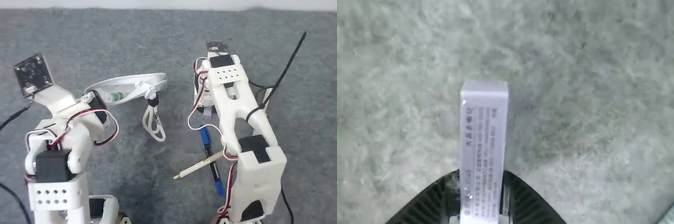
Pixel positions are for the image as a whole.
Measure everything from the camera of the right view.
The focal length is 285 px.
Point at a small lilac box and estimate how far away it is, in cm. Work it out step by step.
Location: (484, 142)
Endpoints: (459, 158), (503, 159)
Size in the image = √((503 − 459)² + (159 − 158)²) = 44 px
Actual size ≈ 1.7 cm
Distance from the camera = focal length × actual size / size in the image = 285 × 1.7 / 44 = 11.0 cm
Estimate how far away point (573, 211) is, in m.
0.162
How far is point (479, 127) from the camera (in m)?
0.103
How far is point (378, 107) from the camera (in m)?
0.138
